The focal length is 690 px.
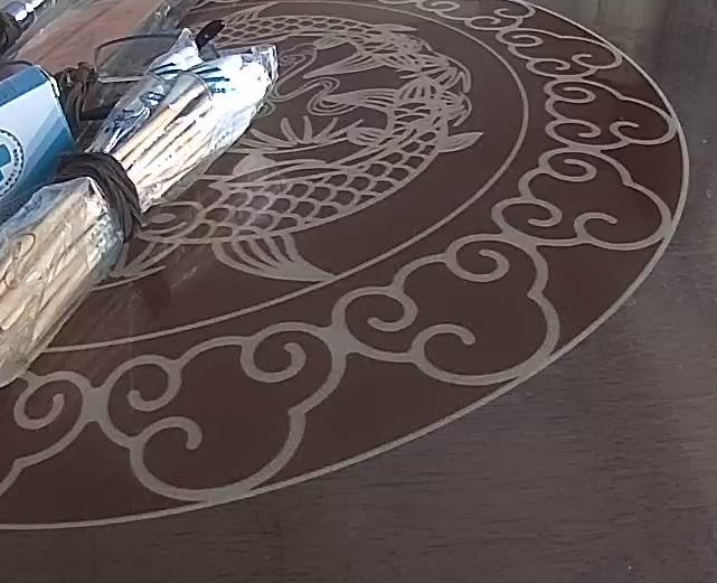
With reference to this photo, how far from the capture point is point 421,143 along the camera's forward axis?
0.912 feet

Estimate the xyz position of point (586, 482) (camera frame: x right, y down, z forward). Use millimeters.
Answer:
(57, 47, 163)

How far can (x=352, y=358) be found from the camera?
19.7 cm

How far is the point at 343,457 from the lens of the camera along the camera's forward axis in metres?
0.174

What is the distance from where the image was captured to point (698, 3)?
16.47 inches

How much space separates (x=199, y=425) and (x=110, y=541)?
40 mm

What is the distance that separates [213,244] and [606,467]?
0.491 ft

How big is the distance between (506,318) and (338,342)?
5.0cm

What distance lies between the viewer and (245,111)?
0.908 feet

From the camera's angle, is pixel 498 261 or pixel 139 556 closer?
pixel 139 556

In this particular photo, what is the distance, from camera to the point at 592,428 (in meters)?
0.174

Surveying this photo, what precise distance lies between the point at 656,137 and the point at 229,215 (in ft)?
0.595

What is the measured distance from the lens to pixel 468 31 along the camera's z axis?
0.365 metres

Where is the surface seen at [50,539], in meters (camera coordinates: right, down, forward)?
(-0.083, 0.061, 0.162)

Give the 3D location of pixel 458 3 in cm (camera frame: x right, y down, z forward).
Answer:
(5.6, -17.9, 40.0)

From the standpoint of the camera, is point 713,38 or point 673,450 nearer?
point 673,450

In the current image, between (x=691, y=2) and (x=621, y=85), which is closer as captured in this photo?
(x=621, y=85)

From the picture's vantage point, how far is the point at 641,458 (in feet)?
0.546

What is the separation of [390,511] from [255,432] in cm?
4.4

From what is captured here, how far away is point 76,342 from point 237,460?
76 mm

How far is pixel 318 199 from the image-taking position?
254 millimetres

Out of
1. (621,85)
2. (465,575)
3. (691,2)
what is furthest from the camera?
(691,2)

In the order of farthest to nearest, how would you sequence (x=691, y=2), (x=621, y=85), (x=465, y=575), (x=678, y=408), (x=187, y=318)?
(x=691, y=2), (x=621, y=85), (x=187, y=318), (x=678, y=408), (x=465, y=575)
